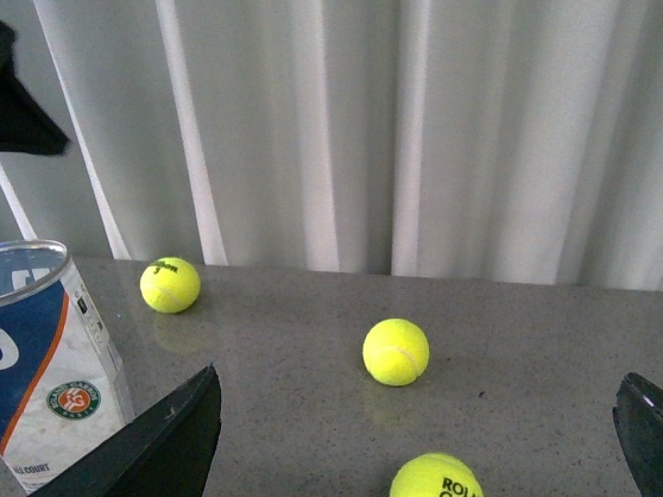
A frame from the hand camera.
### The distance from the gripper fingertips to the yellow ball at <435, 496> is what?
[A] 47.1cm
[B] 186.3cm
[C] 93.6cm
[D] 23.7cm
[D] 23.7cm

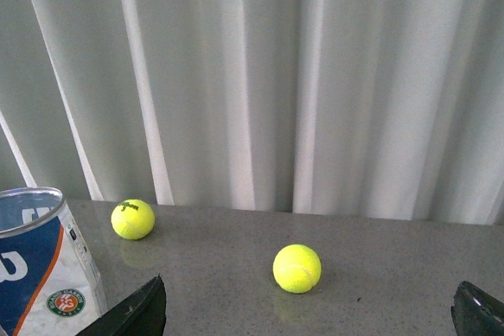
### The distance from the gripper fingertips to the can is what?
[A] 38.2cm
[B] 25.6cm
[B] 25.6cm

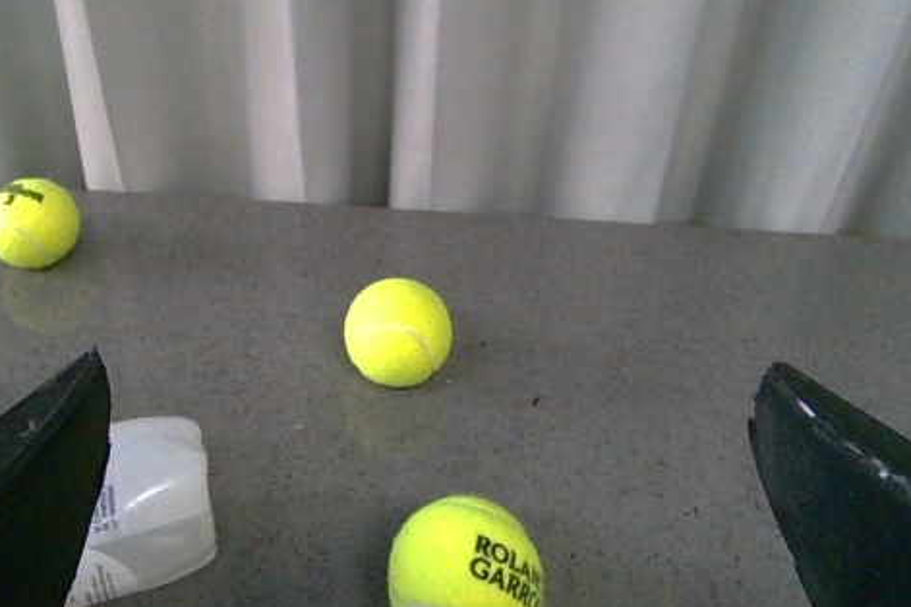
### The distance from the gripper fingertips to the yellow ball at <463, 563> is what?
[A] 23.9cm
[B] 35.2cm
[A] 23.9cm

